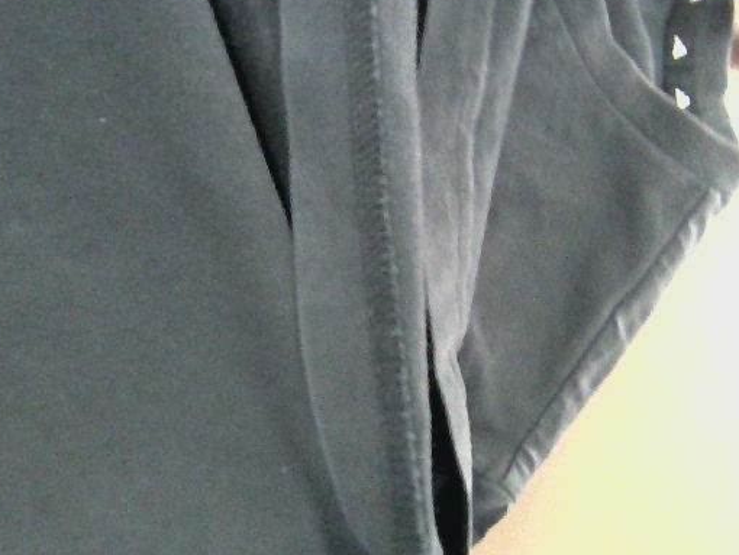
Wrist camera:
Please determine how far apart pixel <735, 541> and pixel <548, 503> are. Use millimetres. About 87 mm apart.
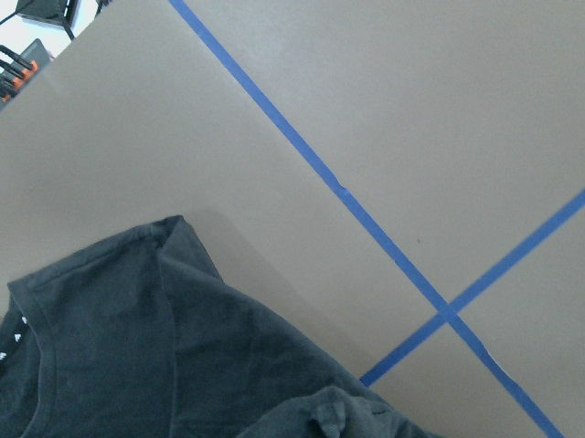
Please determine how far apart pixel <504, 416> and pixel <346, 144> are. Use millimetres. About 251 mm apart.
